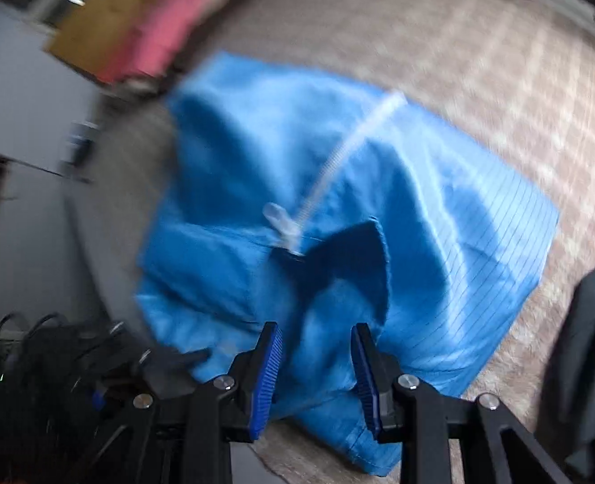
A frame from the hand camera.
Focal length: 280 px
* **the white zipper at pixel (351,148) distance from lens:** 175 mm
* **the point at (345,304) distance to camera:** 157 mm
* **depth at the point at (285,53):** 280 mm
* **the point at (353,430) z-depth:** 162 mm
